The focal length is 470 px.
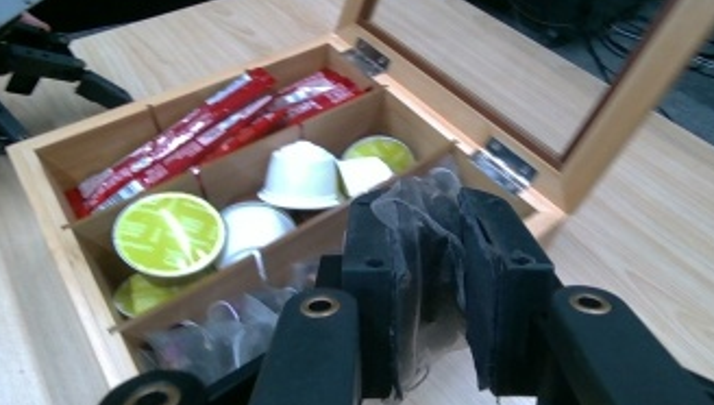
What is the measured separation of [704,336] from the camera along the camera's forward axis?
29.1 cm

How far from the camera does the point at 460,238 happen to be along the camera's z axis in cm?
9.4

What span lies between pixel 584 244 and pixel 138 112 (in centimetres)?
31.7

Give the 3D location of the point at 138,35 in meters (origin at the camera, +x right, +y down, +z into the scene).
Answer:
(-0.223, -0.171, 0.493)

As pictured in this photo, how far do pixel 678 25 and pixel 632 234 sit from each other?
18.1 centimetres

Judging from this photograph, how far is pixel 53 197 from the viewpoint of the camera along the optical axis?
0.259m

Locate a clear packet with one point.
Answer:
[427,227]

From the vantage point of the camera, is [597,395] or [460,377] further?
[460,377]

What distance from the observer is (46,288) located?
308 mm

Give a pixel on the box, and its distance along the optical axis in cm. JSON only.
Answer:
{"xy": [44, 166], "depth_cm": 28.3}

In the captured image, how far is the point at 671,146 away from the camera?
1.326 ft

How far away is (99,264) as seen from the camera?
0.883 feet

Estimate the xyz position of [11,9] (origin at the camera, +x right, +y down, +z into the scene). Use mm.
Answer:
(-215, -121, 304)

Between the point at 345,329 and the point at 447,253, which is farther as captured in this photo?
the point at 447,253

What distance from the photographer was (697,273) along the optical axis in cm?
32.0

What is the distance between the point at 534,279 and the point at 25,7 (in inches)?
14.32

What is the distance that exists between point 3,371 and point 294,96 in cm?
24.0

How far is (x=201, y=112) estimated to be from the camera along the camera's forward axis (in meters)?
0.318
